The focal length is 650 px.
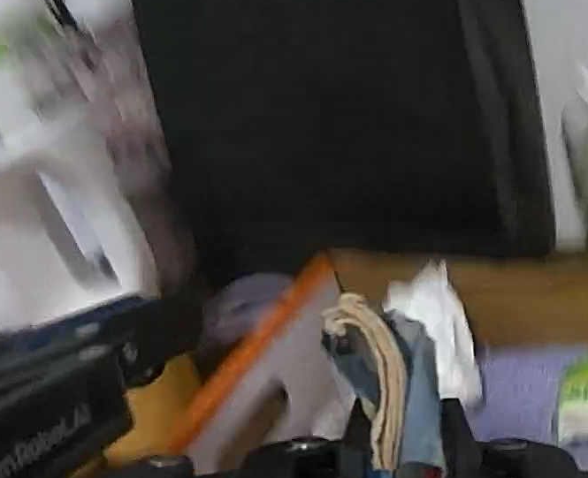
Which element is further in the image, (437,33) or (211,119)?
(211,119)

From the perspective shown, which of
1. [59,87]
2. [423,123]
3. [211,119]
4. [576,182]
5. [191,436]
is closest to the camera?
[191,436]

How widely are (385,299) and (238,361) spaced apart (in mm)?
102

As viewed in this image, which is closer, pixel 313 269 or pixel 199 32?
pixel 313 269

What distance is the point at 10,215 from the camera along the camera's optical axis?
13.77 inches

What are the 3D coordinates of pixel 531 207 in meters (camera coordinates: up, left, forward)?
(0.021, -0.155, 0.411)

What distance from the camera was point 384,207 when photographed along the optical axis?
41.0cm

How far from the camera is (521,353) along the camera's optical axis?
33.3 cm

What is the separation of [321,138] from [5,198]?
0.642 ft

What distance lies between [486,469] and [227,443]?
0.761 feet

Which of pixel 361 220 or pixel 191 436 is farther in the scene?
pixel 361 220

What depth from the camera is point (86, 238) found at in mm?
376

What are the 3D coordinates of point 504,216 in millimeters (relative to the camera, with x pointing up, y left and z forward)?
(14, -121, 368)

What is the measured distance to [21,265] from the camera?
1.170 feet

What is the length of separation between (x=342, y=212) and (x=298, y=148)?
5.1cm

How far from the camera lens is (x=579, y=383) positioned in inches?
10.85

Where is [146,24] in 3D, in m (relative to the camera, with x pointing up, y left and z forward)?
(0.152, 0.109, 0.447)

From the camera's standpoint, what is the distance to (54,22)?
1.125ft

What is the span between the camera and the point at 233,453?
1.026 feet

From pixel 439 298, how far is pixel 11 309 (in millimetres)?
241

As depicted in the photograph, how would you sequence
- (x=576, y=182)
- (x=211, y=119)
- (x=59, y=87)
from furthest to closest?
(x=211, y=119)
(x=576, y=182)
(x=59, y=87)

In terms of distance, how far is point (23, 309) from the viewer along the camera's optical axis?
359 millimetres

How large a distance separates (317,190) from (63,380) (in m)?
0.323
